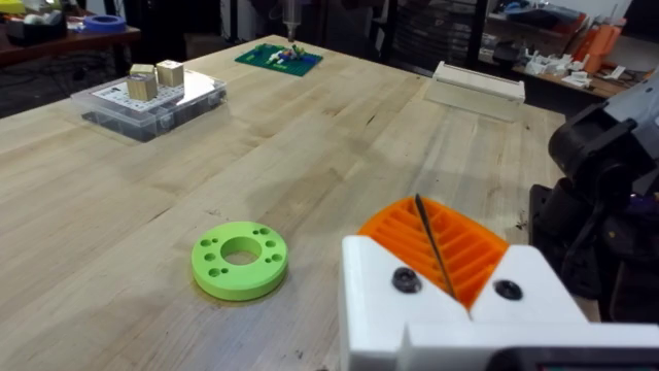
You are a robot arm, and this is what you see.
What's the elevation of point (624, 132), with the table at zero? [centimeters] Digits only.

15.7

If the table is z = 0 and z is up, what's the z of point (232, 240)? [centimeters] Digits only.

1.7

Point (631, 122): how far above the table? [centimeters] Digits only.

16.6

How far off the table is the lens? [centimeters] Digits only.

27.4

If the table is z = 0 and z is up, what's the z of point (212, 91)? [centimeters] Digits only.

3.0

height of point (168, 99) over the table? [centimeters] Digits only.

3.7

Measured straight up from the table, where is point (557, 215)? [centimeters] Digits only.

4.8

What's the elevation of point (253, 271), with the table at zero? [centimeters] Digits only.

2.0

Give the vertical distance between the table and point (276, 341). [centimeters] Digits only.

0.0

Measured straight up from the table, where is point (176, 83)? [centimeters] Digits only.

3.8

